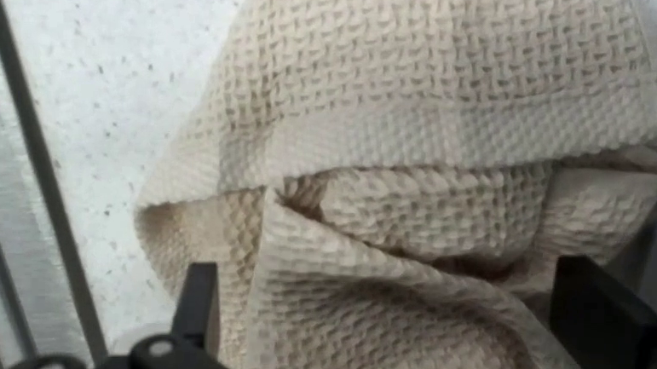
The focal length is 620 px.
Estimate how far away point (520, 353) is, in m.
0.198
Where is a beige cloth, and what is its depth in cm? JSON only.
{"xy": [409, 155], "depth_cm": 16.6}
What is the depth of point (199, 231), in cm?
20.6
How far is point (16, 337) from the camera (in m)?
0.256
